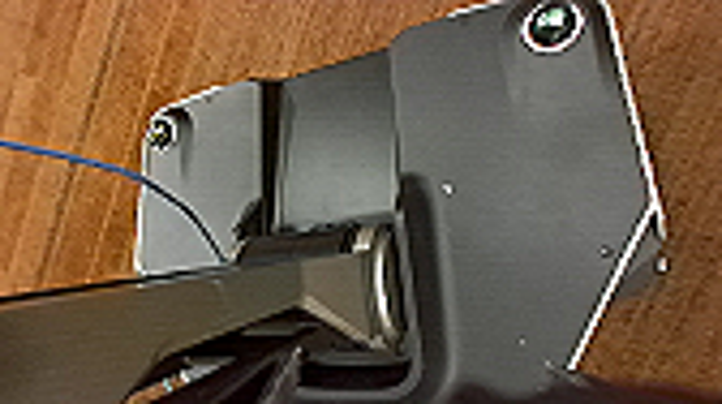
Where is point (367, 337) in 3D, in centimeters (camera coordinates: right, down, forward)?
(0.6, 11.8, 33.8)

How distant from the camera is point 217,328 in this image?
7.71 inches

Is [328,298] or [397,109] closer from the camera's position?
[328,298]

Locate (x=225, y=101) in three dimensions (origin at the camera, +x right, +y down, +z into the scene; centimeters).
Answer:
(-19.5, -14.7, 56.4)

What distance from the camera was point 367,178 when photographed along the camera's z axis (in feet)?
1.58

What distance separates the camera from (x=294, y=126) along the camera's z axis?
0.56m

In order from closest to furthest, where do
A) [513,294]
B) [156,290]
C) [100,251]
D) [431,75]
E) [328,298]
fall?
[156,290] < [328,298] < [513,294] < [431,75] < [100,251]

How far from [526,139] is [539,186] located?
51 mm

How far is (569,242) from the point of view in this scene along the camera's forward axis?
37.0 cm

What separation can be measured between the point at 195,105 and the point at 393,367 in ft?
1.52

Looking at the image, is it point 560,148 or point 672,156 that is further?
point 672,156

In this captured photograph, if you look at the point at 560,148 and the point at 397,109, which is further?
the point at 397,109

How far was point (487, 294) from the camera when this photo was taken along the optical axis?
380mm

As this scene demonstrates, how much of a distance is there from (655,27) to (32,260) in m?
1.59

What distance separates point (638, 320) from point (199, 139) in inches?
27.26

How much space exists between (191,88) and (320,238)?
74.4 centimetres

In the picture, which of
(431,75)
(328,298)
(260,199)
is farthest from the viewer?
(260,199)

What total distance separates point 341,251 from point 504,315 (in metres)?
0.17

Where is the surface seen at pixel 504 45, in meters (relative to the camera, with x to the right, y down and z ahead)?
(0.157, -0.170, 0.420)

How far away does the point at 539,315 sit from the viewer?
0.36 m

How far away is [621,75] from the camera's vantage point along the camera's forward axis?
0.37 metres

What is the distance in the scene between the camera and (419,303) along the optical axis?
0.40 metres

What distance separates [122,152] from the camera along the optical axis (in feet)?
3.29
